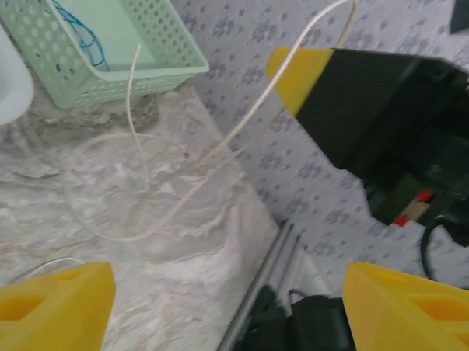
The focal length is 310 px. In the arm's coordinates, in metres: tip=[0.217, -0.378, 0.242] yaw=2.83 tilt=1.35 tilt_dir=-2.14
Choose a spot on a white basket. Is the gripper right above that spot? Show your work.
White basket: pixel (1, 79)
Spot straight below the gripper: below the picture
Gap right in the picture ~ -0.091 m
Gap up in the picture ~ 0.140 m
Picture right, in the arm's axes = (cos(yaw), sin(yaw)) = (cos(2.83), sin(2.83)) = (-0.952, 0.307)
Picture up, in the arm's axes = (-sin(yaw), cos(yaw)) = (-0.307, -0.952)
Move = gap right * picture right + gap up * picture up = -0.091 * (-0.952, 0.307) + 0.140 * (-0.307, -0.952) = (0.044, -0.161) m
New position = tip + move = (0.217, -0.378) + (0.044, -0.161) = (0.261, -0.539) m
Length of the move = sqrt(0.044**2 + (-0.161)**2) = 0.167 m
Lined up (within 0.02 m)? 0.167 >= 0.02, so no
